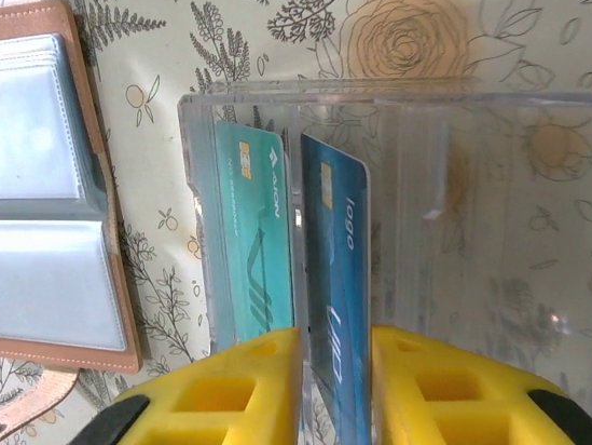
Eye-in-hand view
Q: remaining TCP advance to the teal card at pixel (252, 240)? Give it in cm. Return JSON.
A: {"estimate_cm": 3.5}
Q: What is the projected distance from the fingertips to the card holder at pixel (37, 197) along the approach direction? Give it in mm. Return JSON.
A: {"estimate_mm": 85}
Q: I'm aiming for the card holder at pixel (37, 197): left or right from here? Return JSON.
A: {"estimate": "left"}
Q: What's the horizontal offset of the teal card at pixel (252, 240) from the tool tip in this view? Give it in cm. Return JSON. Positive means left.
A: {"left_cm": 2.4}
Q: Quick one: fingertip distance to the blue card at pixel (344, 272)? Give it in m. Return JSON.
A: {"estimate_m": 0.017}
